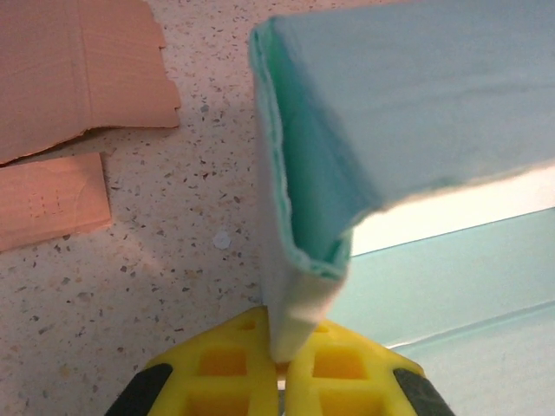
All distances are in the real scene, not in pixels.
The direct distance between the spot at <33, 76> and the spot at <86, 103> works out to 3.6 centimetres.
Relative to the camera, the spot at <421, 304> sits at a depth of 13.2 centimetres.
Relative to the camera, the spot at <114, 182> sits at a depth of 15.0 centimetres.
The estimated depth of the spot at <78, 37> from the camera is 16.6 centimetres.
In camera coordinates, the spot at <170, 360> has a depth of 6.5 centimetres.
The distance separating the spot at <170, 360> and the spot at <421, 304> is roughly 10.3 centimetres.
